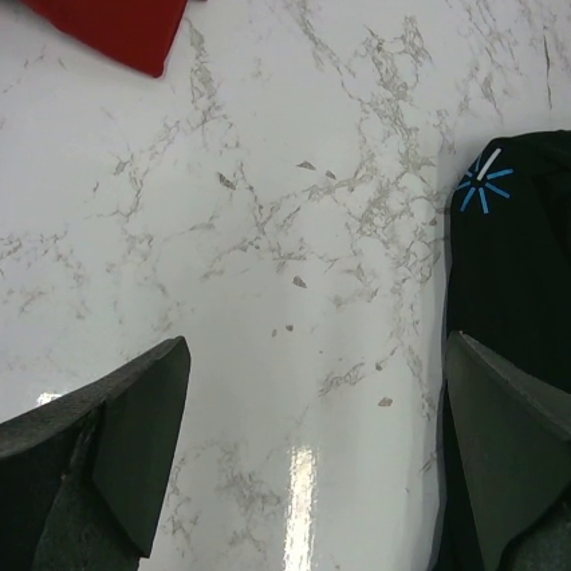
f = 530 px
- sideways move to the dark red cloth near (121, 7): left: 134 millimeters
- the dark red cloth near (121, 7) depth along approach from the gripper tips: 290 millimeters
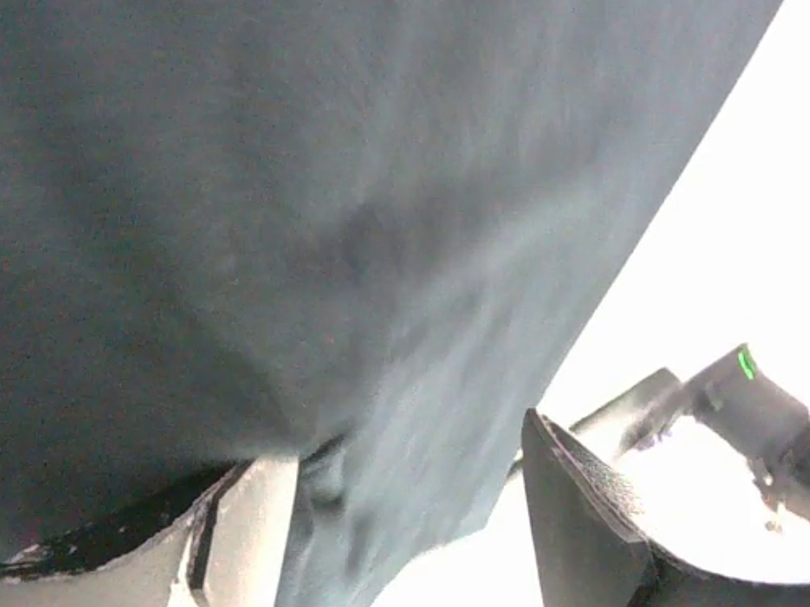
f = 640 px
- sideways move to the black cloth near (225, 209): left: 26 millimeters
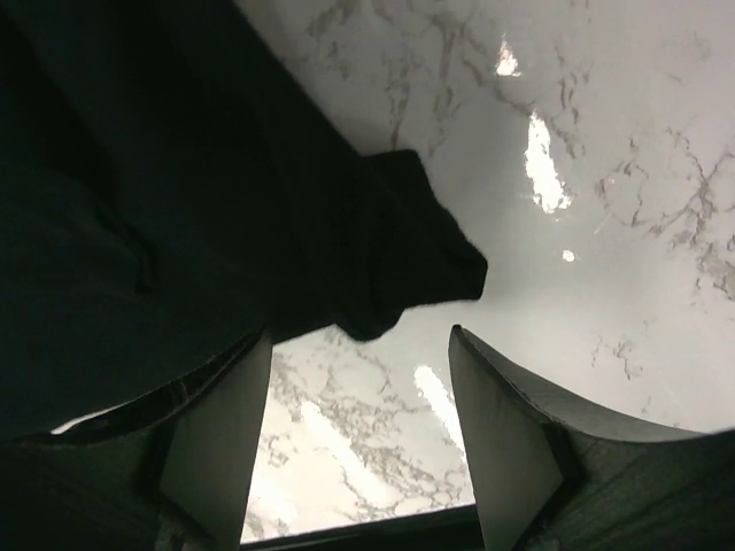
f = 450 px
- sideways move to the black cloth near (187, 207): left: 52 millimeters
